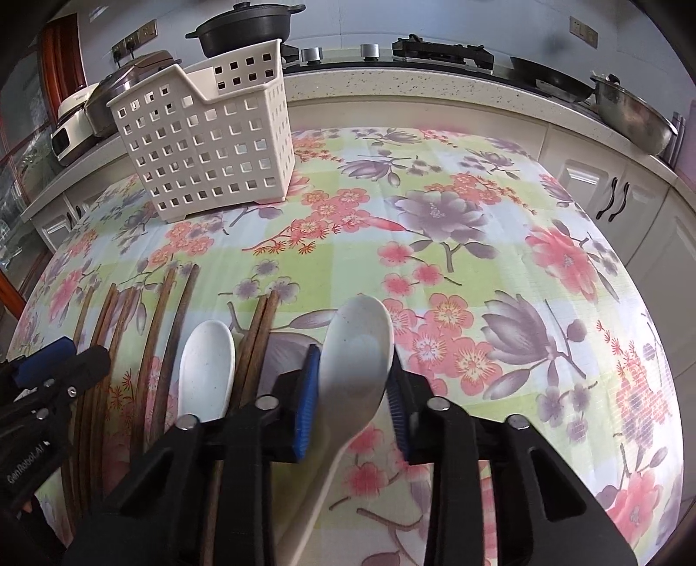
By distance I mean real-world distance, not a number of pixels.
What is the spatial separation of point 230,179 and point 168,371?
160 millimetres

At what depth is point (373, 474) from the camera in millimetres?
96

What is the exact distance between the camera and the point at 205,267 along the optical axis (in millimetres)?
181

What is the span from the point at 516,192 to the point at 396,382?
0.828 feet

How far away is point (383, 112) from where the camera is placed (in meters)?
0.33

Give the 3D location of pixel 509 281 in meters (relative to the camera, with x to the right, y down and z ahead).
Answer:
(0.107, -0.004, 0.158)

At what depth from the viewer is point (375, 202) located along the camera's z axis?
0.22m

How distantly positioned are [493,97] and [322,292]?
1.242 ft

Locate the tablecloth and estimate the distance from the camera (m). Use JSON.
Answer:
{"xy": [544, 261], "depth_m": 0.168}

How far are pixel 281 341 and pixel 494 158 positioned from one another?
0.33 m

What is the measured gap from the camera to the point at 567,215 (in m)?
0.21

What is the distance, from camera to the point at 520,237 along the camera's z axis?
186 millimetres

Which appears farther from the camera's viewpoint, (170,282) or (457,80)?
(457,80)

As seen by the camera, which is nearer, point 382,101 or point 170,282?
point 170,282

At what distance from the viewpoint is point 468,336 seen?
136 mm

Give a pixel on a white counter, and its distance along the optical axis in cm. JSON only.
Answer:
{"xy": [434, 86], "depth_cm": 28.0}

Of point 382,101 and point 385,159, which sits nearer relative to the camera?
point 385,159

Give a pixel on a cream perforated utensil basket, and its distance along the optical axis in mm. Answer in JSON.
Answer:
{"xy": [209, 143], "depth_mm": 170}

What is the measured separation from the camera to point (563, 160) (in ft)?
1.17

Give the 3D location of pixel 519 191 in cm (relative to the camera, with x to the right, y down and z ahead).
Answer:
(18.1, -10.2, 23.3)

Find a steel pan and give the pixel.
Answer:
(630, 112)
